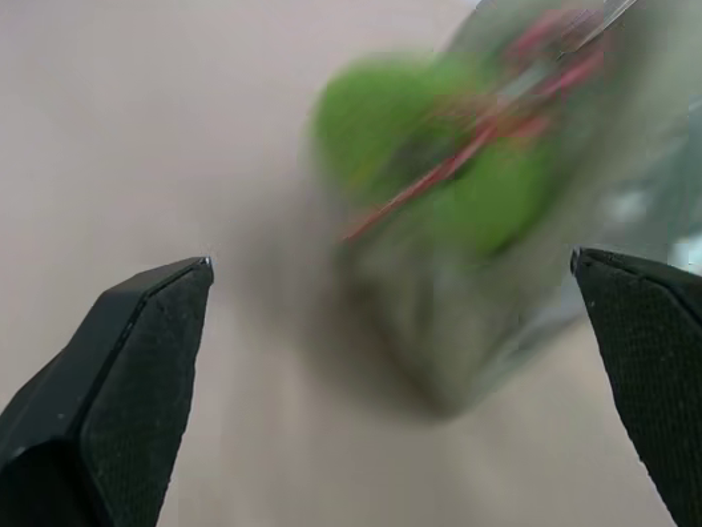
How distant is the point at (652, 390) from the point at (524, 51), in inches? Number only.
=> 5
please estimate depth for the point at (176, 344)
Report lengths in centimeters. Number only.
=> 8
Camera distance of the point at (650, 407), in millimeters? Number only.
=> 79
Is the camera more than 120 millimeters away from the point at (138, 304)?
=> No
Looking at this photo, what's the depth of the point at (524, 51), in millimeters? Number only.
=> 159
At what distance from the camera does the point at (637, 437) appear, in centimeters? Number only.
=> 8
